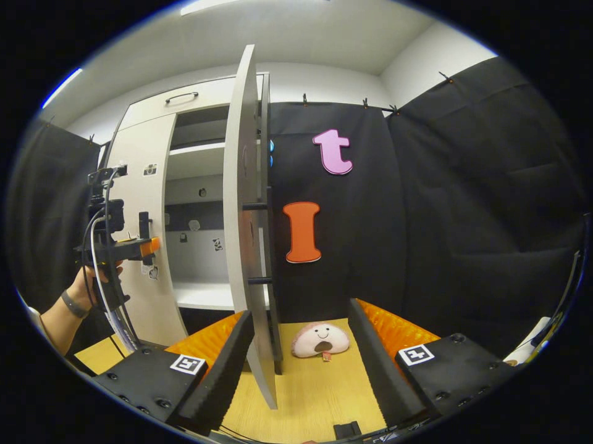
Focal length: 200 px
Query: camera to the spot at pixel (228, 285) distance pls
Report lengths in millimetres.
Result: Approximately 638 mm.
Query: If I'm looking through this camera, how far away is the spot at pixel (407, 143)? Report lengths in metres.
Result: Approximately 0.903 m.
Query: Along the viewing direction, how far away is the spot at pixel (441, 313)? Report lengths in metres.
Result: Approximately 0.646 m.
